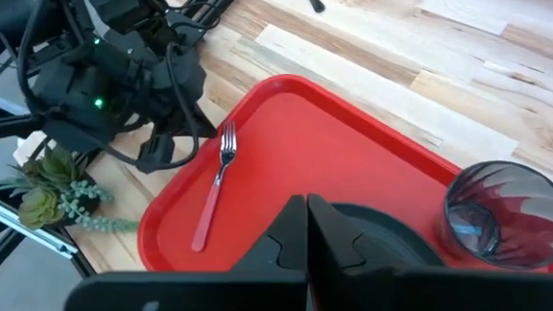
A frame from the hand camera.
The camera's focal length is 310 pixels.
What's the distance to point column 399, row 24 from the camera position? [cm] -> Roughly 48.2 cm.
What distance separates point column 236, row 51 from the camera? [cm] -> Around 55.4 cm.
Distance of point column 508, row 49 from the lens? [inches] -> Close to 16.6 in.
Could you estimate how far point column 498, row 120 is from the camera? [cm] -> About 39.3 cm.
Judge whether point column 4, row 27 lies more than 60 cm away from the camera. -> No
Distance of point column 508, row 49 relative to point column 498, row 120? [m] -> The distance is about 0.110 m.
